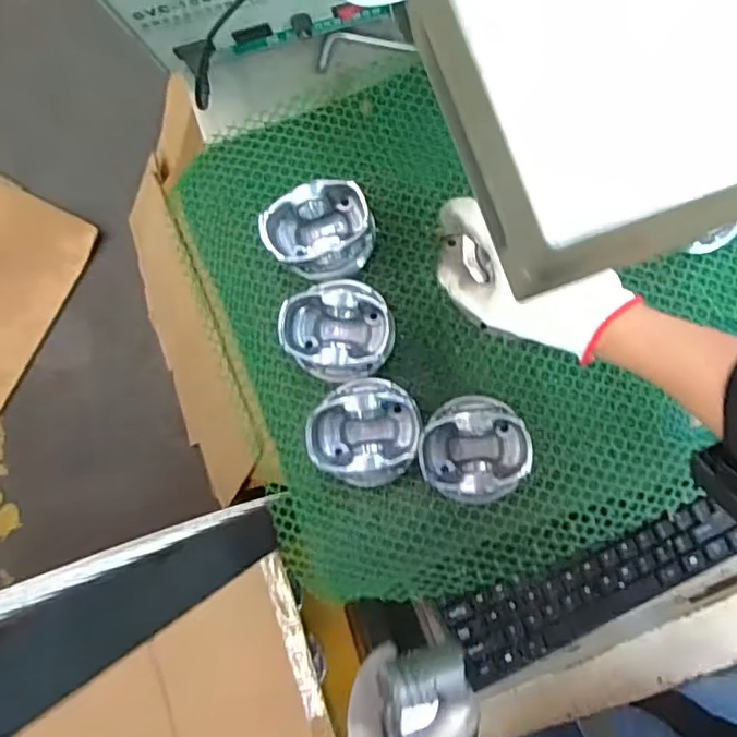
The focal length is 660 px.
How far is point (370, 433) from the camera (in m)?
0.485
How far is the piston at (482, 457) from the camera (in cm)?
50.4
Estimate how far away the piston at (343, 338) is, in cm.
52.0
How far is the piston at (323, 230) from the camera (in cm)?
53.6
